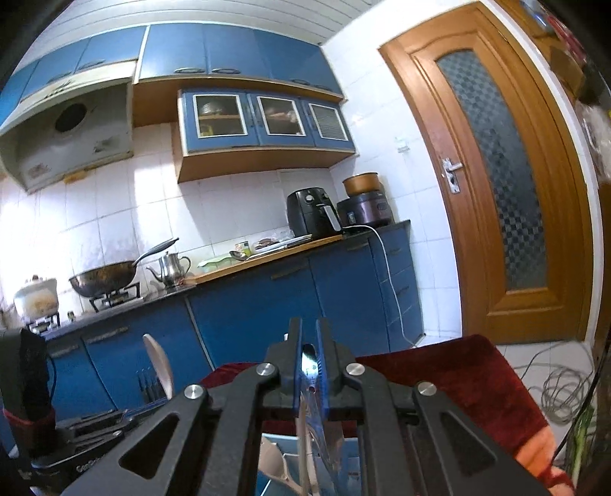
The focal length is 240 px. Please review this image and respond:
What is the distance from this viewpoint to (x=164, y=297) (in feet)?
1.867

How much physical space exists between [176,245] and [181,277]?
18.8 centimetres

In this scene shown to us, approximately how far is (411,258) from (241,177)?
1137mm

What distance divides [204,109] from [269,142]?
1.244 ft

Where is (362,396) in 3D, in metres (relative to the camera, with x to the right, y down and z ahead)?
(0.019, 0.045, 0.069)

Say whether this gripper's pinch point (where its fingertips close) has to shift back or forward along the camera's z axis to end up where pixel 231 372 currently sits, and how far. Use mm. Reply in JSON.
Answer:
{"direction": "forward", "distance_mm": 321}

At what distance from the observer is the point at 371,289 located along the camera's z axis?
1101 mm

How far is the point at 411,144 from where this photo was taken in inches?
44.69

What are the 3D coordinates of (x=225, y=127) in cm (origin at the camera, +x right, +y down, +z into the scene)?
(-38.1, -65.2, 92.5)

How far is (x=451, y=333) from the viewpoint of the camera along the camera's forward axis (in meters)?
1.260

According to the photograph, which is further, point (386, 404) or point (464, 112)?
point (464, 112)

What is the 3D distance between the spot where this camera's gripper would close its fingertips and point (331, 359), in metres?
0.042

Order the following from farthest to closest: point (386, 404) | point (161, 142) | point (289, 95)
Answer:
1. point (289, 95)
2. point (161, 142)
3. point (386, 404)

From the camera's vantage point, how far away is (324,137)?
1.275 metres

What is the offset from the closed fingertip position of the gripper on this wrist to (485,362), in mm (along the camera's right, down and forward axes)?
(260, 106, 114)

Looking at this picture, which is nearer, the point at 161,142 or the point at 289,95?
the point at 161,142

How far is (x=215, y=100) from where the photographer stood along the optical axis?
889 mm

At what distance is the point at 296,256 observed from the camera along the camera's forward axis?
2.818ft

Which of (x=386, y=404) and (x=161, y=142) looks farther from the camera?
(x=161, y=142)

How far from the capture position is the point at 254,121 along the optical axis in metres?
1.008

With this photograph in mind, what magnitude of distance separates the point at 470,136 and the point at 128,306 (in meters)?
1.530

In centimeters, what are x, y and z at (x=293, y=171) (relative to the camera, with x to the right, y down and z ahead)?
(-8.9, -63.1, 150.1)

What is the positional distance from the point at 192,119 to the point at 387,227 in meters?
1.123

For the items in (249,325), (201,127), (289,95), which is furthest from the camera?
(289,95)

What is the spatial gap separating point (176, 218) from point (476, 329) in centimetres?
173.8

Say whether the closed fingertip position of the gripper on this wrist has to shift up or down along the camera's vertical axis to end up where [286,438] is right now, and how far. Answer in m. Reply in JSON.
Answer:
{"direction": "down", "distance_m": 0.088}

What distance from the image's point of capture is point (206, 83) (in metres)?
0.832
